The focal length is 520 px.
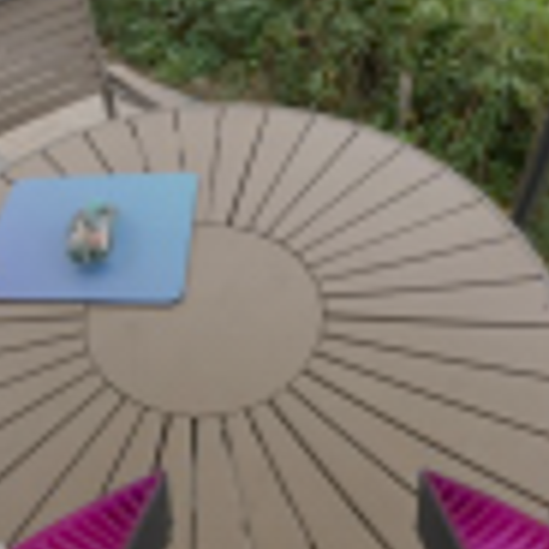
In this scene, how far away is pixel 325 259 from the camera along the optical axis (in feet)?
1.915

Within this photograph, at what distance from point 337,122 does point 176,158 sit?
25.6 cm

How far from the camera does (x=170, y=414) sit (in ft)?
1.483

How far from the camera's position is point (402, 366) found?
0.491 metres

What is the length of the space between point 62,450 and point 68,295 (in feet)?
0.573

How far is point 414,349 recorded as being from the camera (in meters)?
0.506

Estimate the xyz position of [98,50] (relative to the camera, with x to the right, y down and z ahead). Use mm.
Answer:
(-427, -538, 1127)

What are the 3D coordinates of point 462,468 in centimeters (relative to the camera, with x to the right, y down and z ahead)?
(16.6, 17.3, 42.2)

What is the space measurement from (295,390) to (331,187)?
0.977ft

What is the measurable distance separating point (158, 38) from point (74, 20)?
1.373 meters

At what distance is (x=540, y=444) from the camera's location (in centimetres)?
43.4

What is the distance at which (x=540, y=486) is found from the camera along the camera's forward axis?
406mm

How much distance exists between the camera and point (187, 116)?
778 mm

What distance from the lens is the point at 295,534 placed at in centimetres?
38.5

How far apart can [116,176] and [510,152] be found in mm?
1447

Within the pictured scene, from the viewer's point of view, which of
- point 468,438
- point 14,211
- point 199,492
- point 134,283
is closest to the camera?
point 199,492

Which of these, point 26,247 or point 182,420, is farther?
point 26,247

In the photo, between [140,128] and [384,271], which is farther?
[140,128]

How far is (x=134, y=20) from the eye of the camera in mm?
2329

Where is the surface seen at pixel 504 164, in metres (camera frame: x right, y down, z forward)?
(0.792, -0.388, 1.664)

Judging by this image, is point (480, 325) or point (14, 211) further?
point (14, 211)

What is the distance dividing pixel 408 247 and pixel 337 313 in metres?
0.134

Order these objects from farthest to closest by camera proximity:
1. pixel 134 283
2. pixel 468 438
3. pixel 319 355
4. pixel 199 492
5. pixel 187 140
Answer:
pixel 187 140 > pixel 134 283 > pixel 319 355 > pixel 468 438 > pixel 199 492
